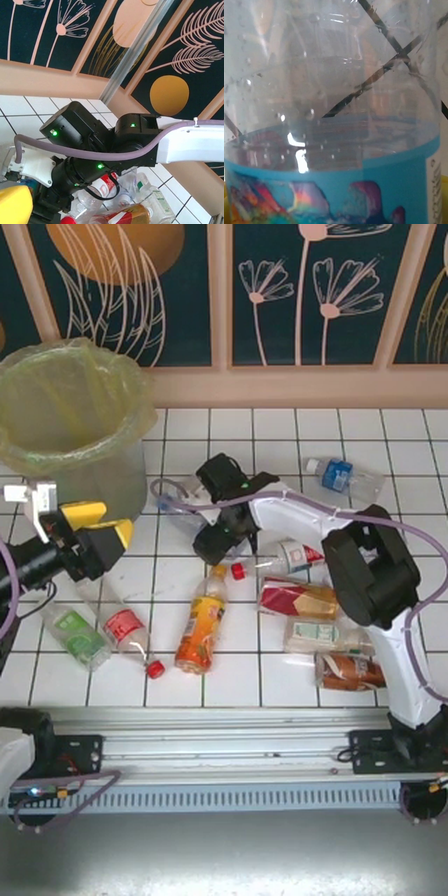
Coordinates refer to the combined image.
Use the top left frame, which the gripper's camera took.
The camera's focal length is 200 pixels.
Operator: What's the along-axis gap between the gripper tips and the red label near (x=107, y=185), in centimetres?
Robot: 29.6
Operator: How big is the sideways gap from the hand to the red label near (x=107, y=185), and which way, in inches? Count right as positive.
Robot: -1.9
